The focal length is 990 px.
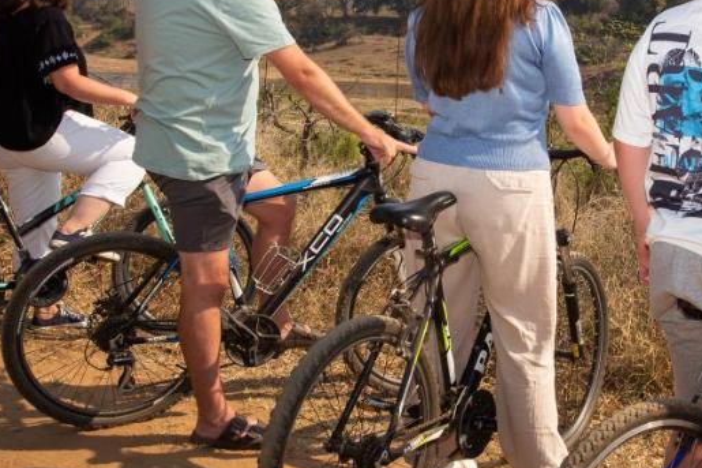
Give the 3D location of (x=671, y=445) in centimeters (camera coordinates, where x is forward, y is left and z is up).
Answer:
(262, -87, -58)

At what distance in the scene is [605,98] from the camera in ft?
32.2

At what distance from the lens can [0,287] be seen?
17.3 feet

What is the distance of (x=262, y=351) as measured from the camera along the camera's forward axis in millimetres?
4683

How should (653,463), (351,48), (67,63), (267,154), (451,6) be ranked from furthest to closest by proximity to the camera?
1. (351,48)
2. (267,154)
3. (67,63)
4. (653,463)
5. (451,6)

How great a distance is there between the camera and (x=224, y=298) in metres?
4.65

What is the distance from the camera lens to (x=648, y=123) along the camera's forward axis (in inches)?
103

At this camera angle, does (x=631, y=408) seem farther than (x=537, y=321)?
No

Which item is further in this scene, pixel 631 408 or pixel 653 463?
pixel 653 463

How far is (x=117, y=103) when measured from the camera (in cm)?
473

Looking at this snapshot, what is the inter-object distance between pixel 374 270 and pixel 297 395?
2001 mm

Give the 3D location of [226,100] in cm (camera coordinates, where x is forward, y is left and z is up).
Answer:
(402, 47, 53)

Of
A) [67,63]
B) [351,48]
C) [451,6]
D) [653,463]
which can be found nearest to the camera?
[451,6]

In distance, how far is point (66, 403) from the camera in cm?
469

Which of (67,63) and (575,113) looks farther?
(67,63)

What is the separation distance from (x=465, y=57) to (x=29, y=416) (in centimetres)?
289

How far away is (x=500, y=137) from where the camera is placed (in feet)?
10.6

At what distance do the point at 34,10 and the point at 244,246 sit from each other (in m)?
1.46

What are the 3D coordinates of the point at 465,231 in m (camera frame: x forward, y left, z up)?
(3.30, -0.38, 0.01)

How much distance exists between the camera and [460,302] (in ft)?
11.6

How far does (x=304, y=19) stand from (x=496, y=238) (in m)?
32.0

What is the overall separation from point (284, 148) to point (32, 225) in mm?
4343

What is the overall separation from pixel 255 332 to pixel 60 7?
184cm
